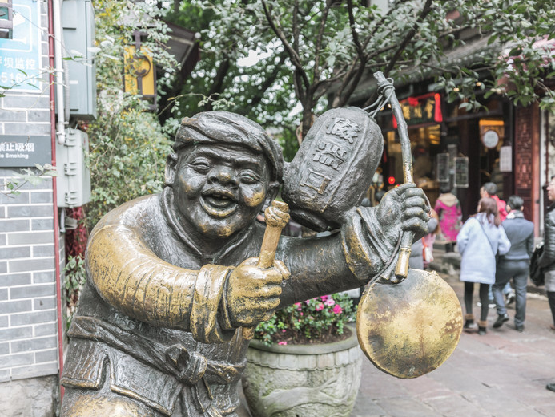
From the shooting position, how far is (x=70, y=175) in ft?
11.5

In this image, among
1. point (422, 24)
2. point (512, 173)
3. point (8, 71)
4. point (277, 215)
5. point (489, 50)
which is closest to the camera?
point (277, 215)

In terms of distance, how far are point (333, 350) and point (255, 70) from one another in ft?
28.2

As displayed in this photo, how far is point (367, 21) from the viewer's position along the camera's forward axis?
174 inches

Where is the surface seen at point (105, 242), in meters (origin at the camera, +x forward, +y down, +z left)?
(1.70, 0.11, 0.56)

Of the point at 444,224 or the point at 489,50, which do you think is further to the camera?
the point at 444,224

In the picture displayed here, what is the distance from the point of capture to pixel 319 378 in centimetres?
341

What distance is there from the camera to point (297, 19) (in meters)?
4.64

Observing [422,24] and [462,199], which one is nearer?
[422,24]

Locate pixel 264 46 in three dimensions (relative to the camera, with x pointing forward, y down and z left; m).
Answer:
(5.10, -1.59, 0.13)

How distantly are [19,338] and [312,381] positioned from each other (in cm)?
188

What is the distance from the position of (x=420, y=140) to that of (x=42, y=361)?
11843mm

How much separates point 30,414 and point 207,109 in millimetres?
6276

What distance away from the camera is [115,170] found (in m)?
4.65

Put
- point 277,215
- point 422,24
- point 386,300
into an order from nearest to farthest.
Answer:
point 277,215 < point 386,300 < point 422,24

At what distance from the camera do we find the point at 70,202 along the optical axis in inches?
139

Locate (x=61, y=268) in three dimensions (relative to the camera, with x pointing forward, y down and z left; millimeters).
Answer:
(3512, 403, 1460)

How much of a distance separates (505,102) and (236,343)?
10128 millimetres

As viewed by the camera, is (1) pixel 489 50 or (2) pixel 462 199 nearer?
(1) pixel 489 50

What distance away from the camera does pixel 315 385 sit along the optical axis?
341 cm

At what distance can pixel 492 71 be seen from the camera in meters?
4.56

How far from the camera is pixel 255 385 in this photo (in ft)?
11.4

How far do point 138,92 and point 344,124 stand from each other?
459 cm
